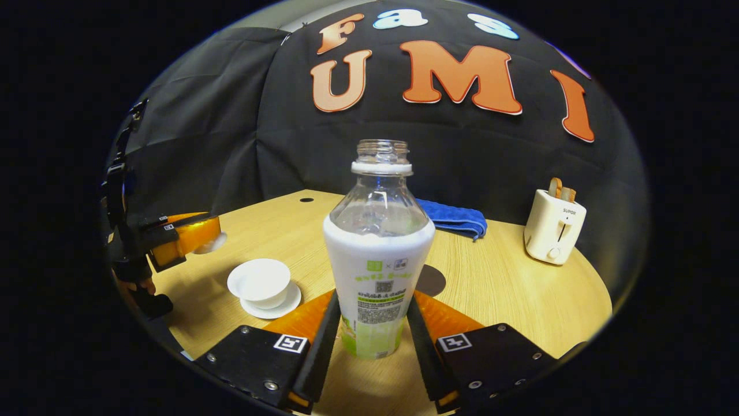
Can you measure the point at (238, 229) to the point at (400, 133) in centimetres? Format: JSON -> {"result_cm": 58.5}
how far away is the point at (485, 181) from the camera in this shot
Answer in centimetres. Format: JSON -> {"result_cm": 46.3}
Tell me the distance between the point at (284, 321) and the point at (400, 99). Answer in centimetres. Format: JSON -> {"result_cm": 62.5}
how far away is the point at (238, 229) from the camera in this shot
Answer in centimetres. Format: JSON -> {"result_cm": 43.5}
